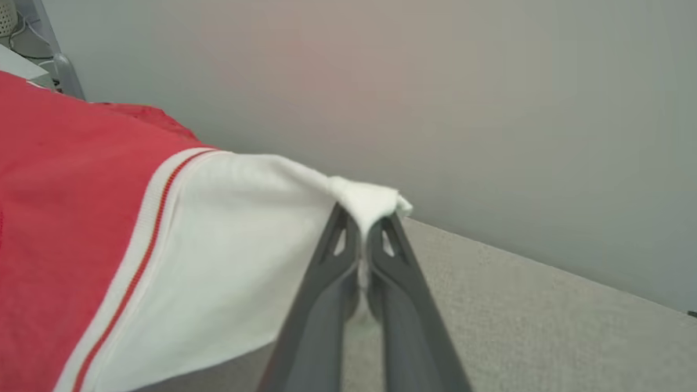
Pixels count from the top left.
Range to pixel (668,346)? 29.4 centimeters
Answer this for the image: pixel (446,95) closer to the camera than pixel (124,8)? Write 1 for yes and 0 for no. 1
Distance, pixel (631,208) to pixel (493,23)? 27.1 centimeters
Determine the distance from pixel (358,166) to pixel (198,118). 30.1 centimeters
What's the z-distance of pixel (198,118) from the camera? 66.1 centimeters
